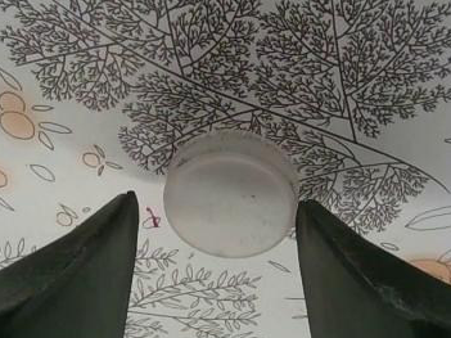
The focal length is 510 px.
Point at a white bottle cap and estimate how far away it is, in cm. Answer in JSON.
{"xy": [233, 185], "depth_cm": 13.5}
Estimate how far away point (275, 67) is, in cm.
13.5
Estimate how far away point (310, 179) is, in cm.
15.3
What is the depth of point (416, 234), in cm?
15.9
